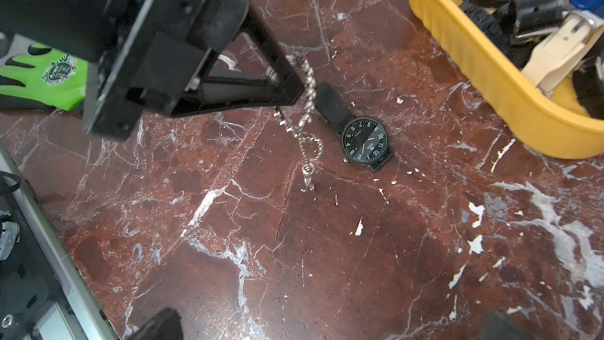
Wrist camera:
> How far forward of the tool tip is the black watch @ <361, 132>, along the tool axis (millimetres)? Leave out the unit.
176
